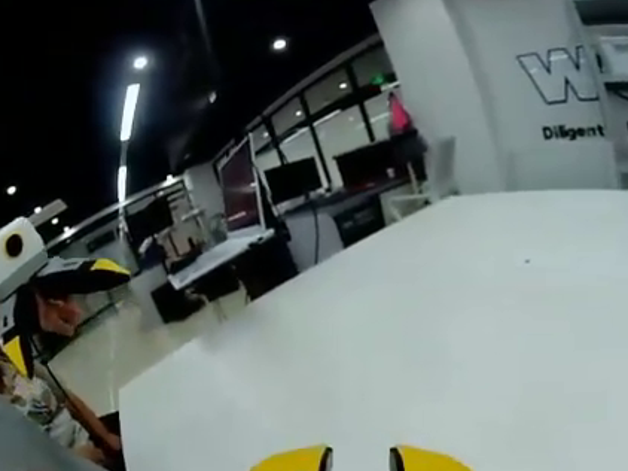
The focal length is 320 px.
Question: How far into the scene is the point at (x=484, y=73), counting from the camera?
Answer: About 1.91 meters

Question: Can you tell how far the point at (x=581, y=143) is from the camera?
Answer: About 0.77 meters

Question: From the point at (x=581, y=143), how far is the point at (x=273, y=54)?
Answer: About 3.61 meters

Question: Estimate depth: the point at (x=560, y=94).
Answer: About 1.61 meters

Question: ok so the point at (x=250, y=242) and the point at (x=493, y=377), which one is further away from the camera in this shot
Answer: The point at (x=250, y=242)

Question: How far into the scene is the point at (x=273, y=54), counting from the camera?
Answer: About 3.46 meters

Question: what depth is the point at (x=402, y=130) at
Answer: About 2.37 meters

